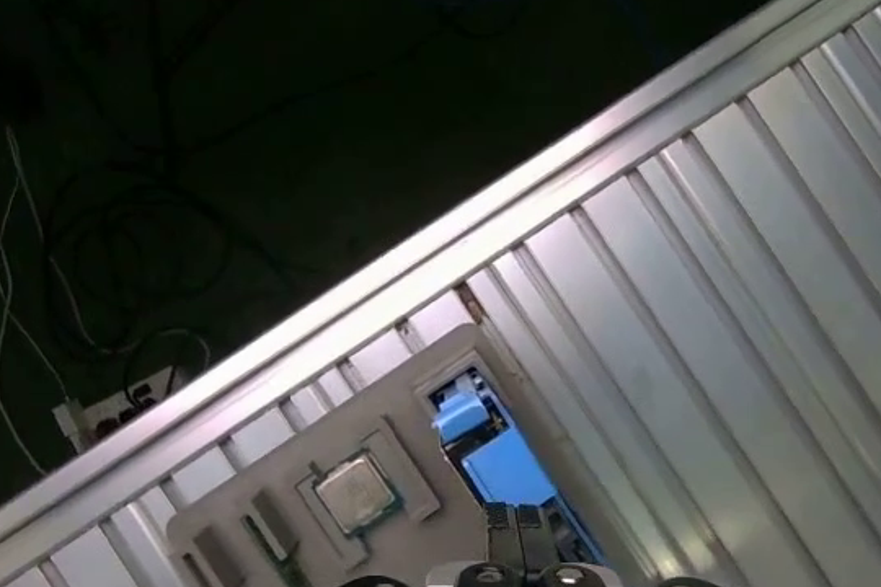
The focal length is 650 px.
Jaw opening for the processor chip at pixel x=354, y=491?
Maybe 3.3 centimeters.
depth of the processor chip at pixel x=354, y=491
Depth: 34.3 centimeters.
